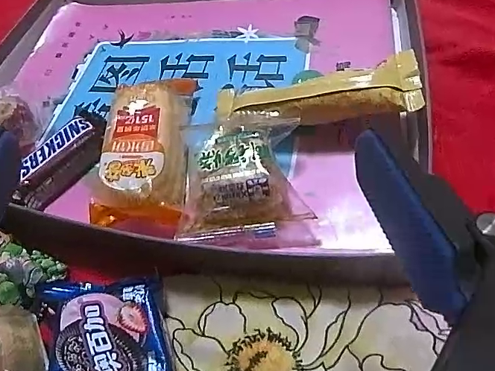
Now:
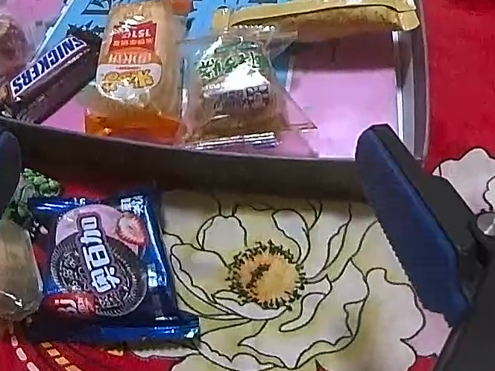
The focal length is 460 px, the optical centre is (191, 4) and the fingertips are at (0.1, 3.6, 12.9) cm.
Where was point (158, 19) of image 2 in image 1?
[161, 104]
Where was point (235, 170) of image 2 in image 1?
[235, 259]
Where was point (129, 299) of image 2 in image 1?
out of view
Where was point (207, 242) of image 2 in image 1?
[207, 328]
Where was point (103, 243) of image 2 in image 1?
[105, 330]
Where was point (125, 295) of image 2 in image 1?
out of view
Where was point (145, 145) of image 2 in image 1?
[146, 238]
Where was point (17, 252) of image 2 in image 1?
[24, 336]
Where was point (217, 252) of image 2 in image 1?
[217, 338]
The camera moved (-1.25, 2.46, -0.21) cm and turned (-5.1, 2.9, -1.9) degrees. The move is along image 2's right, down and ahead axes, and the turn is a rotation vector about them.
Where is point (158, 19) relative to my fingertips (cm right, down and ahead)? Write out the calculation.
Same point in image 1: (161, 104)
Lens distortion: small
Corrected for the turn = (161, 104) rotated by (5.1, -2.9, 1.9) degrees = (136, 61)
Shift in y = 61 − 19 = 42 px
Pixels from centre = 61 − 4 = 57 px
Depth = (focal length × move down − pixels from centre × move ahead) / shift = (460 × 2.46 − 57 × (-0.21)) / 42 = (1131.6 − (-11.97)) / 42 = 1143.57 / 42 = 27.2 cm
Right of the camera = (x − centre x) × depth / focal length = (158 − 191) × 27.2 / 460 = -2.0 cm
Down from the camera = (y − centre y) × depth / focal length = (19 − 4) × 27.2 / 460 = 0.9 cm
From the fingertips = (right, down, depth) − fingertips = (-2.0, 0.9, 27.2) − (0.1, 3.6, 12.9) = (-2.1, -2.7, 14.3) cm
Would closing now pinch that exact spot? no
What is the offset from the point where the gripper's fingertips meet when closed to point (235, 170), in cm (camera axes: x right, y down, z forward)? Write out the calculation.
Same point in image 1: (235, 259)
Lens distortion: too large to triangulate
Estimated depth ≈ 18.6 cm
Right of the camera ≈ 1.9 cm
Down from the camera ≈ 7.1 cm
From the fingertips = (right, down, depth) − fingertips = (1.9, 7.1, 18.6) − (0.1, 3.6, 12.9) = (1.8, 3.5, 5.7) cm
Would closing now pinch that exact spot? no
